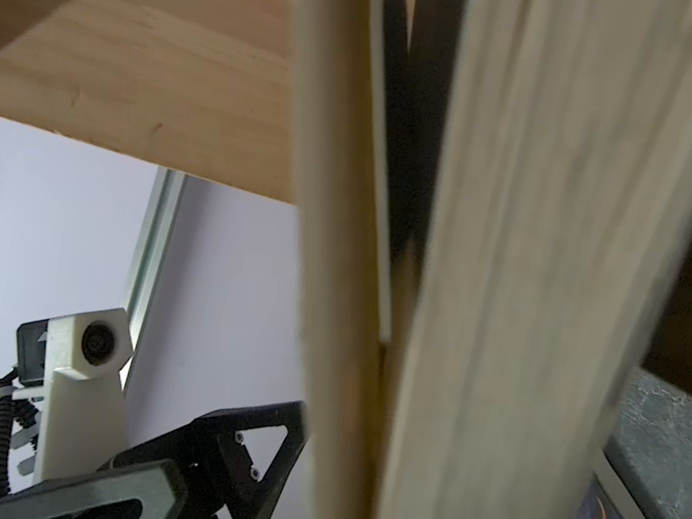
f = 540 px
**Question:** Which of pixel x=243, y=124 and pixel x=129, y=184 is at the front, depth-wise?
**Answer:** pixel x=243, y=124

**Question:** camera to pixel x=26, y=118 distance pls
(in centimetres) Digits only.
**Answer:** 24.3

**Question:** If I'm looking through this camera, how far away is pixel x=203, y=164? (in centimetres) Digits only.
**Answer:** 25.5

